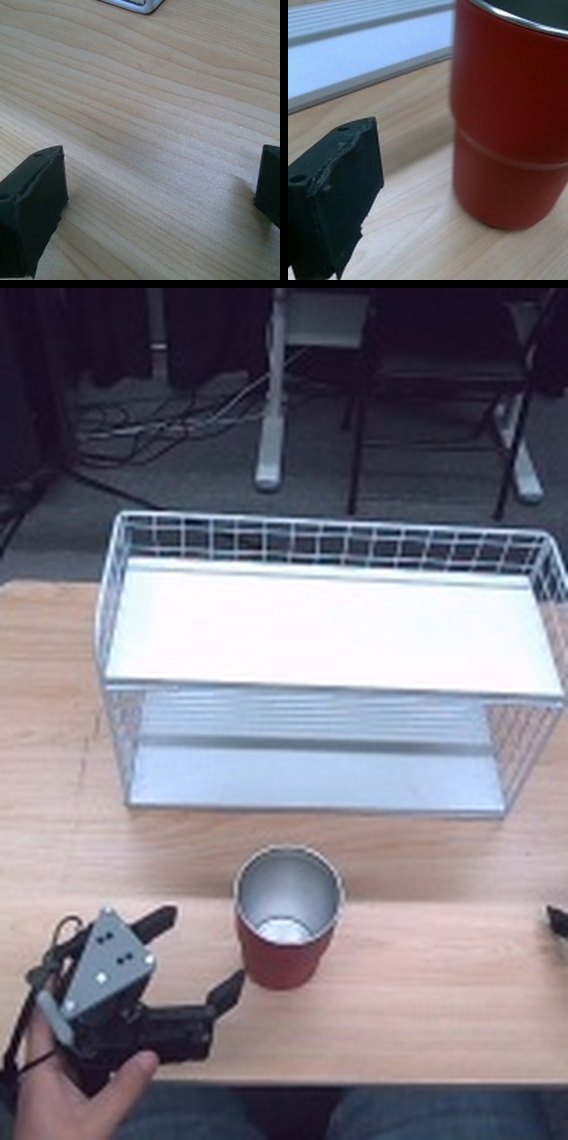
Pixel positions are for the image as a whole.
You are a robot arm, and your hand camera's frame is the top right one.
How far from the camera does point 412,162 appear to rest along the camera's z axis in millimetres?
237

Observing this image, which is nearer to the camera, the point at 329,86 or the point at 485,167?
the point at 485,167

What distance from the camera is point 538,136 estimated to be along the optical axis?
0.13 metres

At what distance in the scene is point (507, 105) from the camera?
5.05 inches

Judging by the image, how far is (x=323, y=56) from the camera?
311 mm

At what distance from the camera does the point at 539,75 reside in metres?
0.11

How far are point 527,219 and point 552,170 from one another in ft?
0.16

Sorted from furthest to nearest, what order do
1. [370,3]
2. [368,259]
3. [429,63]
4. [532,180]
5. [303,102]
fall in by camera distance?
[370,3] > [429,63] > [303,102] > [368,259] > [532,180]

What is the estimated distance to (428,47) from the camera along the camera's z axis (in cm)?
33.0

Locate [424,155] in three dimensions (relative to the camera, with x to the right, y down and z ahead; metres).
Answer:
(-0.002, 0.012, 0.242)

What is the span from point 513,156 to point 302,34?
277 mm

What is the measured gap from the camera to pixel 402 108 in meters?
0.28

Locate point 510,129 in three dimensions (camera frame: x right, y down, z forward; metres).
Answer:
(0.036, -0.005, 0.134)

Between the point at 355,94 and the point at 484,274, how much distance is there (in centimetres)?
19.0

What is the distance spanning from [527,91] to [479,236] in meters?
0.11

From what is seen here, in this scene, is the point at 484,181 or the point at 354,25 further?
the point at 354,25

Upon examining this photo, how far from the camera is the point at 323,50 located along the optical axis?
0.32 meters

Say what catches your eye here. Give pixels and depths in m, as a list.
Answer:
- tumbler (538,92): 0.118 m
